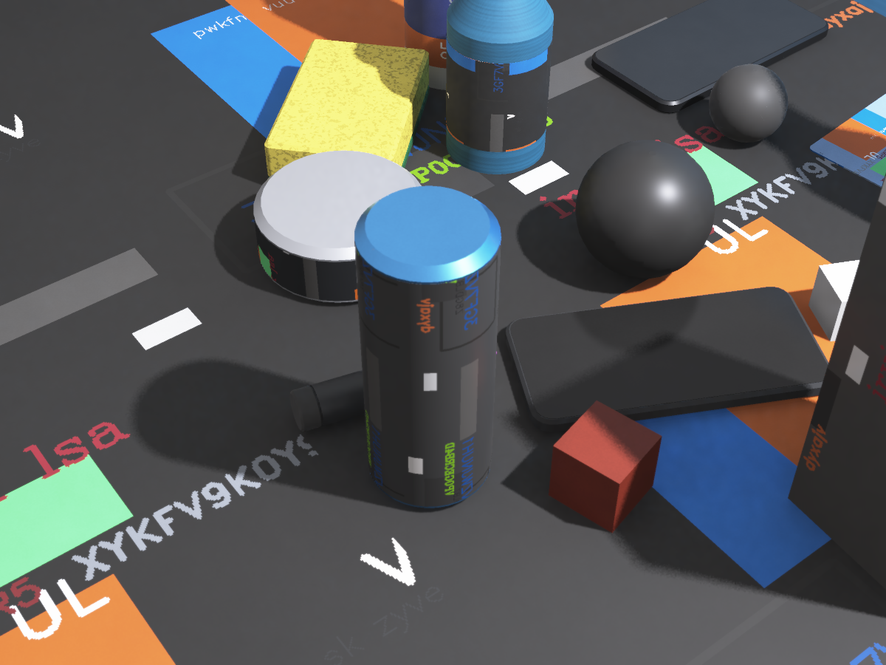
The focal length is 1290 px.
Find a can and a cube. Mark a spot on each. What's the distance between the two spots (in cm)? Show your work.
Can: pixel (320, 219), depth ≈ 61.9 cm
Cube: pixel (604, 465), depth ≈ 51.4 cm
Difference across the image ≈ 16.3 cm
Depth difference = 61.9 - 51.4 = 10.5 cm
Distance = √(difference across the image² + depth difference²) = √(16.3² + 10.5²) = 19.4 cm
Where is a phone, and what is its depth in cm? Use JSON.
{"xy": [705, 48], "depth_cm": 77.8}
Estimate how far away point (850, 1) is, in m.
0.834
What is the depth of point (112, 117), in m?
0.740
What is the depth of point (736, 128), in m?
0.702
